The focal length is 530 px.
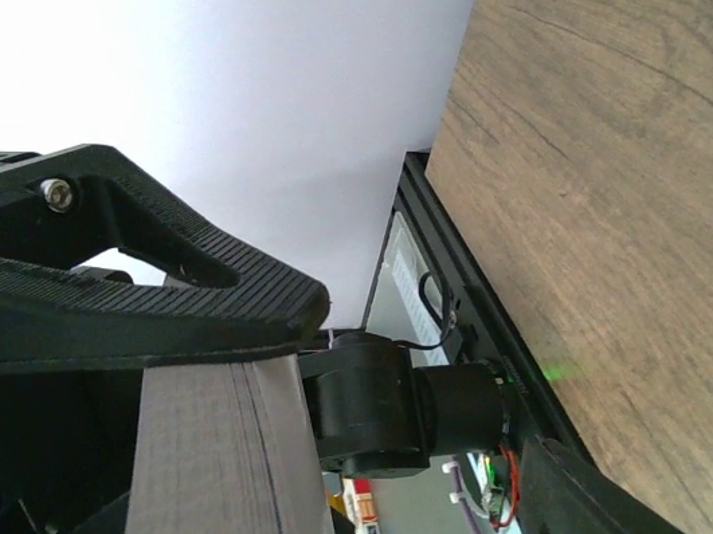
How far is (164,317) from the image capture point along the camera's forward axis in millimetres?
80

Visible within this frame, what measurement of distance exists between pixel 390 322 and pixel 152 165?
31.5 centimetres

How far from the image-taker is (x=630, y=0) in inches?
10.58

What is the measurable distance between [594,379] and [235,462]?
27.7cm

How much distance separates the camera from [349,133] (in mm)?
559

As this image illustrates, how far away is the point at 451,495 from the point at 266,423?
40.9cm

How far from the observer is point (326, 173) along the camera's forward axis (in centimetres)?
58.6

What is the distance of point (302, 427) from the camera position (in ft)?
0.263

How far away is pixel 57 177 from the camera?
4.33 inches

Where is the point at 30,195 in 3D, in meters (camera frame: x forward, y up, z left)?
(0.103, 0.014, 0.064)

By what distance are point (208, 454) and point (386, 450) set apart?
0.834ft

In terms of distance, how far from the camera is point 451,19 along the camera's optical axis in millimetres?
501

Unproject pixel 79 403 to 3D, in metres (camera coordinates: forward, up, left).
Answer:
(0.135, -0.035, 0.071)

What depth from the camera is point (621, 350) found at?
0.272 metres

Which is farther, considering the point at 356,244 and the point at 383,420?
the point at 356,244

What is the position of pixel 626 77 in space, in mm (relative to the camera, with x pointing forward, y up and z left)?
(271, 99, -141)

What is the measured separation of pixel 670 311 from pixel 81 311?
25.1 centimetres

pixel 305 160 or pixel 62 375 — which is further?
pixel 305 160

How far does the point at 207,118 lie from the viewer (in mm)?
517

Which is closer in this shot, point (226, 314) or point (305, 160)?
point (226, 314)

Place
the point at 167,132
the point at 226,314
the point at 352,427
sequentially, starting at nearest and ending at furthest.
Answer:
1. the point at 226,314
2. the point at 352,427
3. the point at 167,132

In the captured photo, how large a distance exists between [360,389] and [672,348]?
0.167 meters

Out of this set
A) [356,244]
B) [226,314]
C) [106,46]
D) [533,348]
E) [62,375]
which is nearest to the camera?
[226,314]
